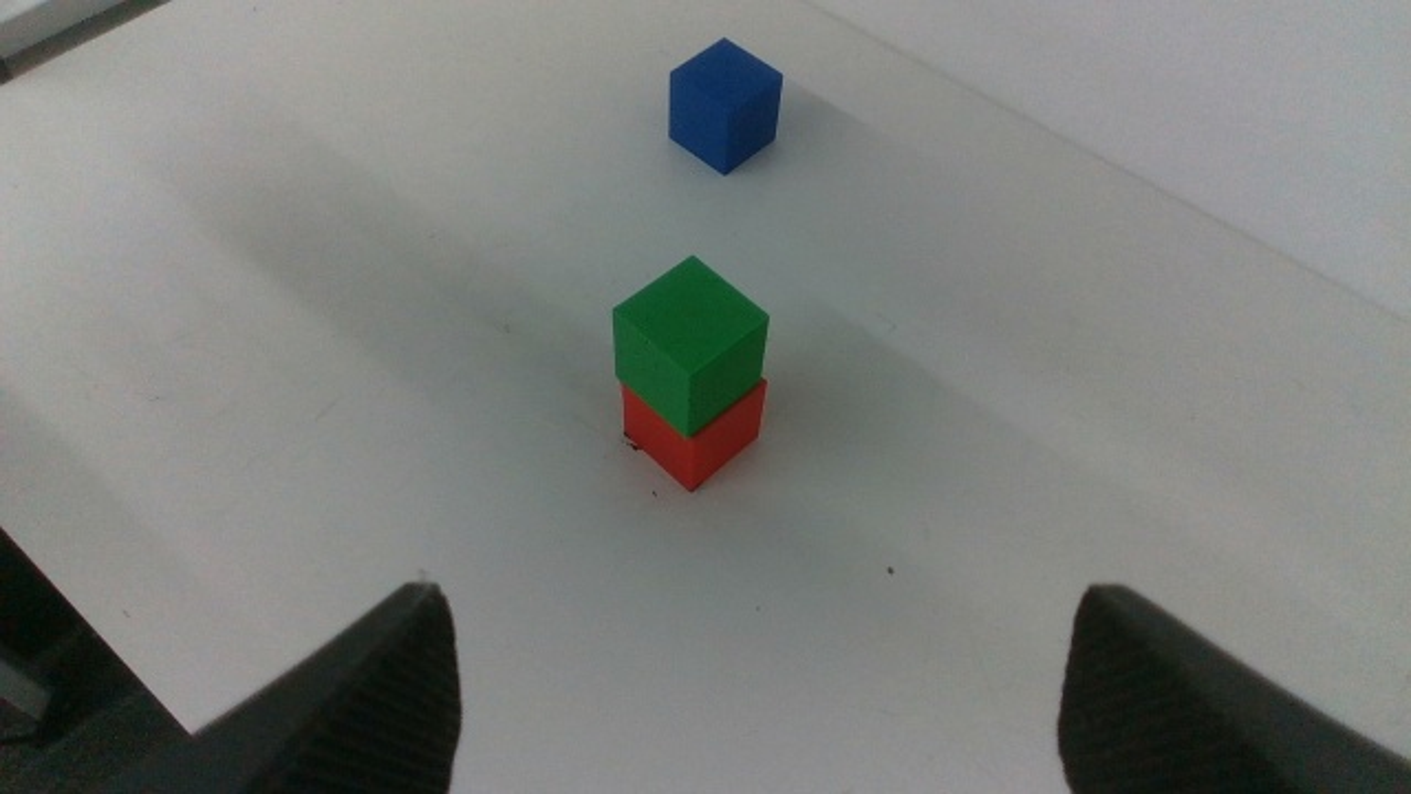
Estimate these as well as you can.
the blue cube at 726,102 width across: 3.0 inches
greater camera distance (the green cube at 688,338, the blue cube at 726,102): the blue cube
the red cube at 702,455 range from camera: 19.0 inches
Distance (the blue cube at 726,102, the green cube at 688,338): 8.3 inches
